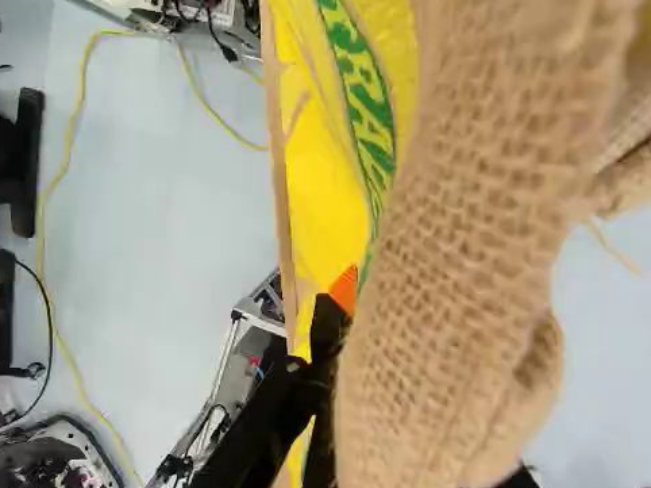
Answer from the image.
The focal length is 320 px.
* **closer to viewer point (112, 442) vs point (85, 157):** point (85, 157)
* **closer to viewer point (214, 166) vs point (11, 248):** point (214, 166)
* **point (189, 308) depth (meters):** 1.42
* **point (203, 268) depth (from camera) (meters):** 1.36
